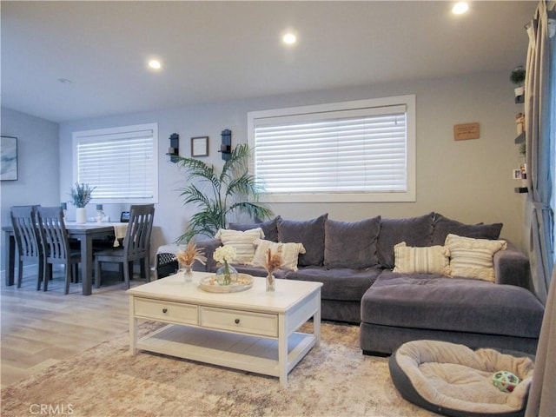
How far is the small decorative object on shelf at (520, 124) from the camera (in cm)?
306.2
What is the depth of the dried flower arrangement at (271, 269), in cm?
255.3
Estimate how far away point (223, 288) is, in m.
2.615
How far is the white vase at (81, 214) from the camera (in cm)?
519.1
